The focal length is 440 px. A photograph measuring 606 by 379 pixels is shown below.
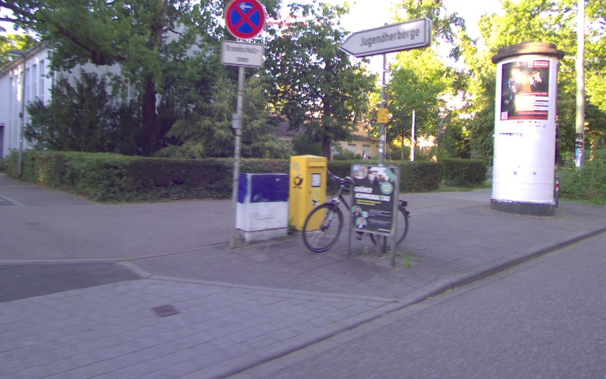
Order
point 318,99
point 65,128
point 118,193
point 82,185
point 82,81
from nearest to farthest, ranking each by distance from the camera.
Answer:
1. point 118,193
2. point 82,185
3. point 65,128
4. point 82,81
5. point 318,99

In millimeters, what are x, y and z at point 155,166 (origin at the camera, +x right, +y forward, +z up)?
(-3630, 10589, 540)

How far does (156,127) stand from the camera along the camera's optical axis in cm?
1956

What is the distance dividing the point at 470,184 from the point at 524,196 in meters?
8.11

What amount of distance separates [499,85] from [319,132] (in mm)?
13627

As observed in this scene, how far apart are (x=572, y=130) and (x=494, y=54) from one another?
29069 mm

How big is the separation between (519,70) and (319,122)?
581 inches

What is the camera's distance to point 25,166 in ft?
50.8

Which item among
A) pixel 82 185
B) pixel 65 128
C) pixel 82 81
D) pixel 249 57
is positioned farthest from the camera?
pixel 82 81

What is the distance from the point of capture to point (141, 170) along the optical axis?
1041 centimetres

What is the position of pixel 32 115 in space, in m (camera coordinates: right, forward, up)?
(-11.48, 17.68, 3.00)

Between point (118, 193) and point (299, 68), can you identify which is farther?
point (299, 68)

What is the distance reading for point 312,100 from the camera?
27.9 m

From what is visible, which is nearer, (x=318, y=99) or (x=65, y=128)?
(x=65, y=128)

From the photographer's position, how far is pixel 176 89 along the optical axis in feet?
56.6

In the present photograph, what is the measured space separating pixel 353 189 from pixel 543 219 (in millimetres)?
6682

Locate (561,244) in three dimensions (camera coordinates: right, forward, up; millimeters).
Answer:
(4474, 8180, -902)

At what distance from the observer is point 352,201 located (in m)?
6.25

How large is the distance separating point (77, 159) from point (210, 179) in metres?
3.85

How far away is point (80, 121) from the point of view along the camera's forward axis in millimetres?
17620

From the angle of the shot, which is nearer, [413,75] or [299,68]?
[413,75]

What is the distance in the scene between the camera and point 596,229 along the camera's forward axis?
9842 mm

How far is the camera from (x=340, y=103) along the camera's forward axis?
25.3 m
